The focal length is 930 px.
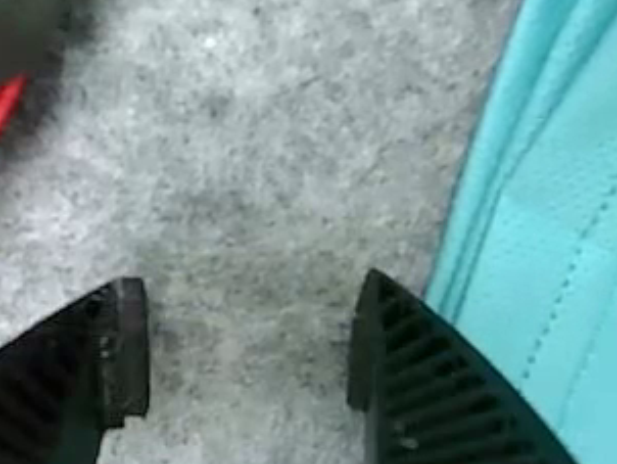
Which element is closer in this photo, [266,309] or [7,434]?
[7,434]

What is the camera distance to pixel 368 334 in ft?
0.379

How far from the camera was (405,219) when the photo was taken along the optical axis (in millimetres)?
132

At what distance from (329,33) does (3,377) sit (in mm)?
60

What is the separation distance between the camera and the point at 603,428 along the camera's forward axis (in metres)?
0.141

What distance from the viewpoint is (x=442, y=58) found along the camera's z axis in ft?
0.415

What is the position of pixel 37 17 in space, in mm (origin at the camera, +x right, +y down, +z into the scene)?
(-30, -24, 98)

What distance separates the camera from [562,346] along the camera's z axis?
135mm

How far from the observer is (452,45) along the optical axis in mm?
126

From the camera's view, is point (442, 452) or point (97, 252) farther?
point (97, 252)

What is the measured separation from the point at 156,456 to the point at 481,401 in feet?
0.181

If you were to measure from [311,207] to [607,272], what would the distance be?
0.134 feet

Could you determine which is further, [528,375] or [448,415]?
[528,375]

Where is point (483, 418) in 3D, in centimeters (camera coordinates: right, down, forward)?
(1.8, 1.9, 10.1)

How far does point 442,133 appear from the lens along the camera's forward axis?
0.425 feet

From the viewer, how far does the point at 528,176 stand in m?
0.127

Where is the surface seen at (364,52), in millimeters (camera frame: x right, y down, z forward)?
(8, -24, 124)

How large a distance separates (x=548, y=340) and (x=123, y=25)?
0.234ft

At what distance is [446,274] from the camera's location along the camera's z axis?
132mm

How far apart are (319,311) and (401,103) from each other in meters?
0.031
